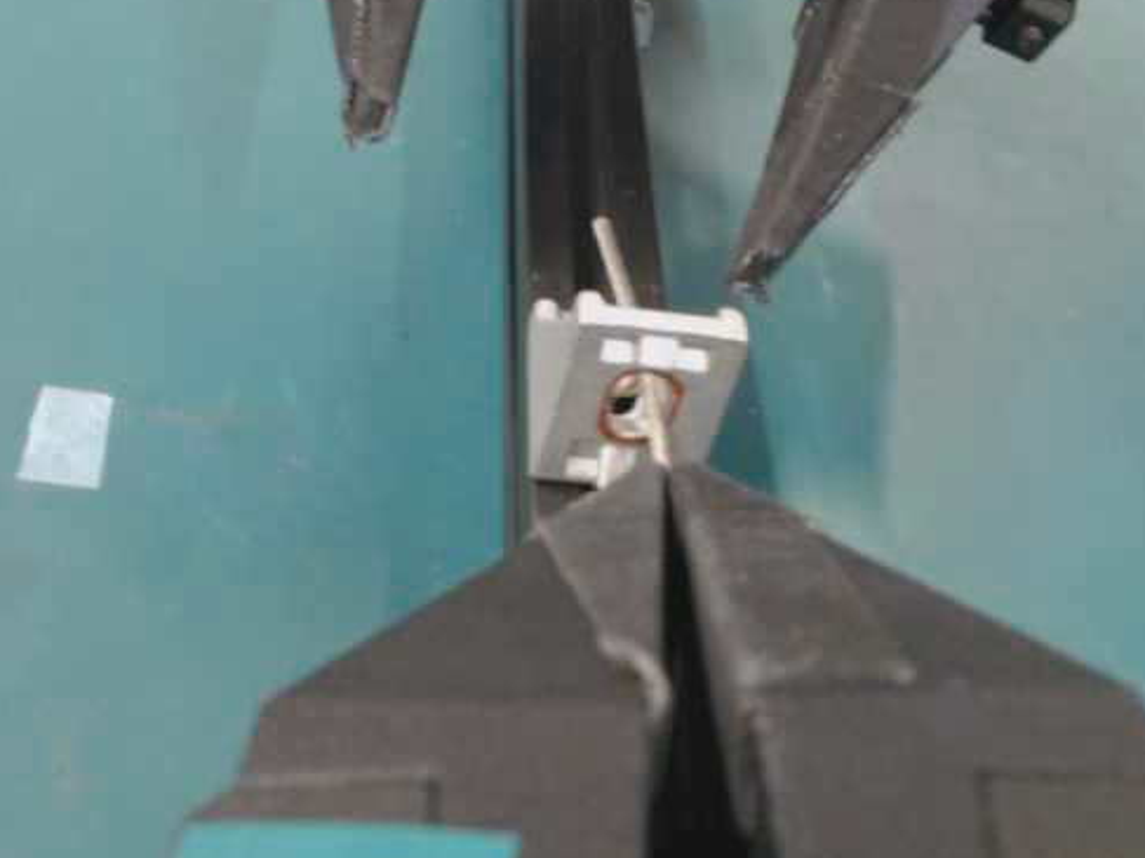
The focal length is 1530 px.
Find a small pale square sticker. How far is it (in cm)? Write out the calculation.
Pixel: (67, 424)
Edge pixels: (28, 432), (105, 443)
Size in pixels = √((105 − 28)² + (443 − 432)²) = 78 px
True size ≈ 1.1 cm
Distance = focal length × true size / size in pixels = 1530 × 1.1 / 78 = 21.6 cm
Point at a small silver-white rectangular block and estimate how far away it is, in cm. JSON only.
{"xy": [591, 351], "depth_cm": 16.7}
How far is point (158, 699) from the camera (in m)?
0.194
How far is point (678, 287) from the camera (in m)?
0.268
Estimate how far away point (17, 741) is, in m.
0.186
